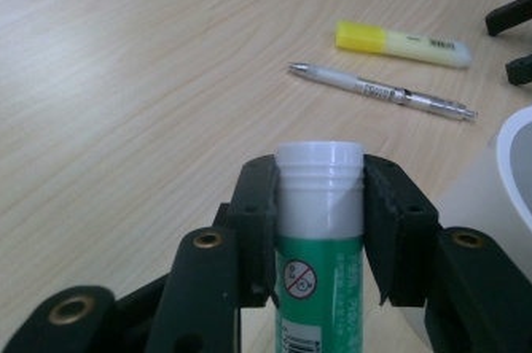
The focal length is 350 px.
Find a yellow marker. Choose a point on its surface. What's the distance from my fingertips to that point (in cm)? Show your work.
Where the fingertips would meet: at (314, 185), depth ≈ 11.4 cm
Yellow marker: at (402, 42), depth ≈ 29.4 cm
Ahead = object depth − fingertip depth = 29.4 − 11.4 = 18.0 cm
Right of the fingertips ≈ 9.0 cm
Down from the fingertips ≈ -11.0 cm
Total distance = √(ahead² + right² + down²) = √(18.0² + 9.0² + (-11.0)²) = 22.9 cm
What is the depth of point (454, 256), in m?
0.07
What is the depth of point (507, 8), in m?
0.34
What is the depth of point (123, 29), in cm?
27.7
